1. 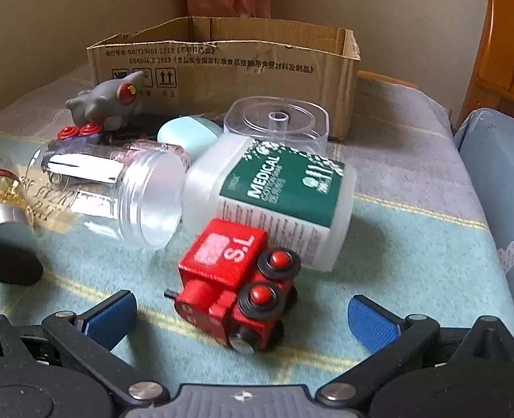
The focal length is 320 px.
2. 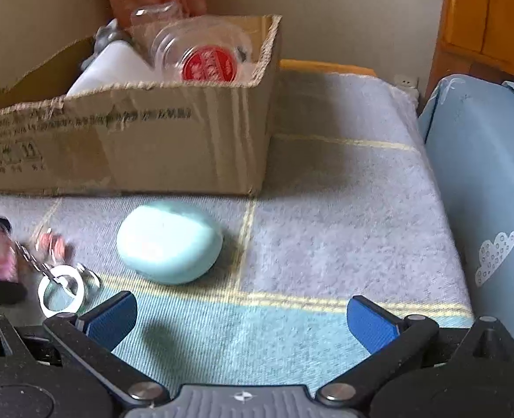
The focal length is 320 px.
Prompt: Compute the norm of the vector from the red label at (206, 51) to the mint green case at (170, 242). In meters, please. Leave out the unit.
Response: 0.146

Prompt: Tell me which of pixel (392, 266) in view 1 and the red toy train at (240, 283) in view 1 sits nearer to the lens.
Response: red toy train at (240, 283) in view 1

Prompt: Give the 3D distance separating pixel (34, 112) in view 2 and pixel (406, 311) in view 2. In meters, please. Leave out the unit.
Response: 0.247

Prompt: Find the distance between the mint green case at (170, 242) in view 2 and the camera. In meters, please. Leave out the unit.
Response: 0.159

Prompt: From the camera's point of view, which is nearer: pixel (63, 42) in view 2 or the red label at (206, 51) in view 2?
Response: red label at (206, 51) in view 2

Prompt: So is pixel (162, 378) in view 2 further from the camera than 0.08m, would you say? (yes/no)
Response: Yes

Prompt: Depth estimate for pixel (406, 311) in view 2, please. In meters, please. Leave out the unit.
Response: 0.150

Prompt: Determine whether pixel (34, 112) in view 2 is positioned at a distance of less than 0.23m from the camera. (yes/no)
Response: Yes

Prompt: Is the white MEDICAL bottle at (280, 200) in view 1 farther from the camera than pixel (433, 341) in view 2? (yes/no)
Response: Yes

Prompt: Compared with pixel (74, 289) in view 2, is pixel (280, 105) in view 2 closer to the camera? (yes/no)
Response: No

